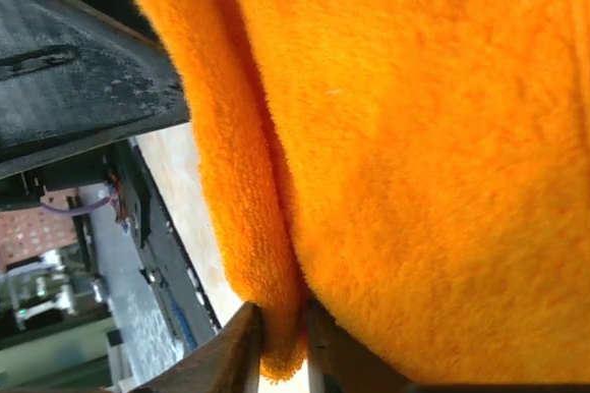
<question>How far must I translate sideways so my jaws align with the towel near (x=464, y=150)? A rough figure will do. Answer in a sentence.</question>
<answer>Lining my fingers up with the towel takes a sideways move of 3 cm to the right.</answer>
<question>How much distance separates the camera from the towel? A rough figure will do. Answer in a sentence.</question>
<answer>The towel sits 8 cm from the camera.</answer>
